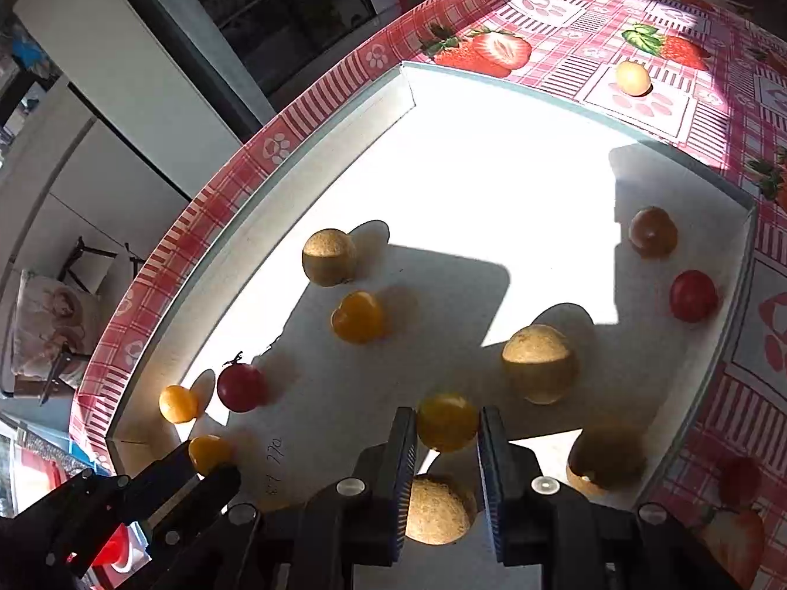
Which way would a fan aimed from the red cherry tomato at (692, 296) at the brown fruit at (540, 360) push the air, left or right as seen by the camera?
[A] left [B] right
A
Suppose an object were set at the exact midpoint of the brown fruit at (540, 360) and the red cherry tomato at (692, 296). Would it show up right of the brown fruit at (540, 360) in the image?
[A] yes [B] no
A
